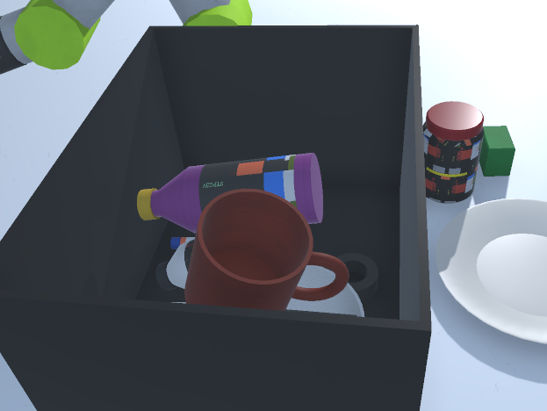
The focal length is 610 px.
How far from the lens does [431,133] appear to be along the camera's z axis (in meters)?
0.702

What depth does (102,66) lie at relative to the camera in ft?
3.625

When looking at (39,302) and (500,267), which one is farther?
(500,267)

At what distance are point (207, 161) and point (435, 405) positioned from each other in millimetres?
420

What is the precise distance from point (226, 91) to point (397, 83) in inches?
7.92

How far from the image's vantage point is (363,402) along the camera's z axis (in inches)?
16.14

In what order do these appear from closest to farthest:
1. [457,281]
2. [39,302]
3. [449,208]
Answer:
[39,302] < [457,281] < [449,208]

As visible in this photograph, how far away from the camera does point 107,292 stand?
0.601 m

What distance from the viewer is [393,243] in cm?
70.6

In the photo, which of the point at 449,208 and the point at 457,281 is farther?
the point at 449,208

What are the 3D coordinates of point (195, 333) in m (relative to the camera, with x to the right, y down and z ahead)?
(-0.050, 0.082, 0.387)

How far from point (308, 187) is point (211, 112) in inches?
10.83

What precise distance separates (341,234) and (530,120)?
361 mm

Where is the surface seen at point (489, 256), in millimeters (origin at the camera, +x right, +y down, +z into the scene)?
(241, 57, 677)

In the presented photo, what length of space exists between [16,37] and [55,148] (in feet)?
0.563

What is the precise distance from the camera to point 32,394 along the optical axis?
0.477m

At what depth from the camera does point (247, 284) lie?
397 mm

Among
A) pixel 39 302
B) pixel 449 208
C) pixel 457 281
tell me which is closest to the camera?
pixel 39 302

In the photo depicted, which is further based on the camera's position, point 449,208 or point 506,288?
point 449,208

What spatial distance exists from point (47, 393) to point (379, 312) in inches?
13.01

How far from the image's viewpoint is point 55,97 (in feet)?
3.382

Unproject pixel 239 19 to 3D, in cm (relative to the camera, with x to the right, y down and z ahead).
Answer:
(-4.4, -24.0, 78.4)

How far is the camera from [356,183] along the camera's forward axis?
78.9 centimetres
